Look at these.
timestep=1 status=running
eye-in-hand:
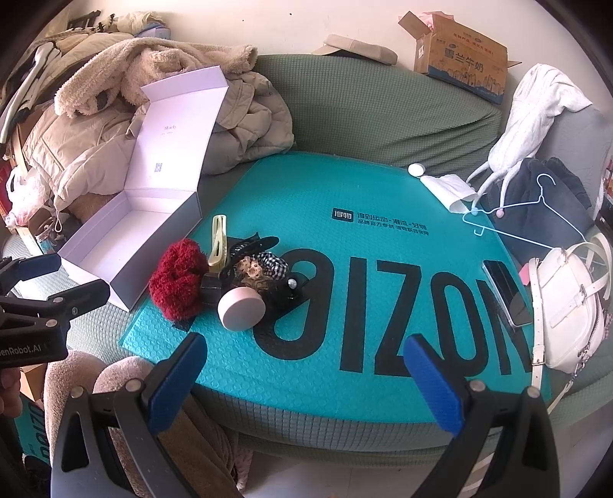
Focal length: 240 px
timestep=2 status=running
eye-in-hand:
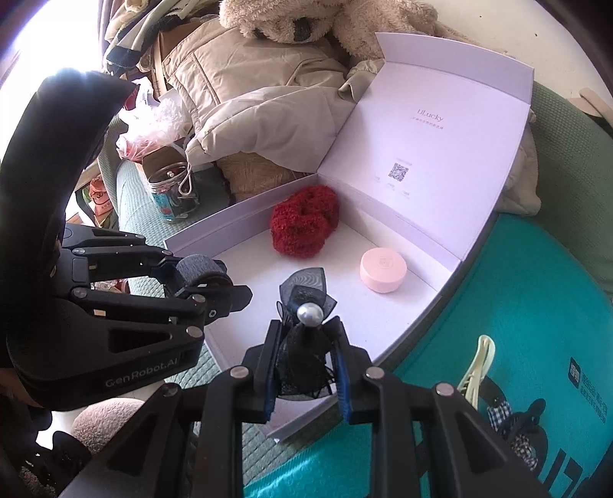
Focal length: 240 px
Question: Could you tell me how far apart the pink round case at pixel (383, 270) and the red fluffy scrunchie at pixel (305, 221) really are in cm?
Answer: 10.0 centimeters

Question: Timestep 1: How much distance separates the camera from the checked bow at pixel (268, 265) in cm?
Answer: 29.2 centimeters

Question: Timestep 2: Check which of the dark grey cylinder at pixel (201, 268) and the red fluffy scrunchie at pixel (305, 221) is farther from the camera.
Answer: The red fluffy scrunchie

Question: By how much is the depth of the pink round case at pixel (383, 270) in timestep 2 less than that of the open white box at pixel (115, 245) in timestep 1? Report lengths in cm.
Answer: 11.4 centimeters

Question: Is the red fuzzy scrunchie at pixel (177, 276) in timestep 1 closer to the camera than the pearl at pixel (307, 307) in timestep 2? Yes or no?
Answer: No

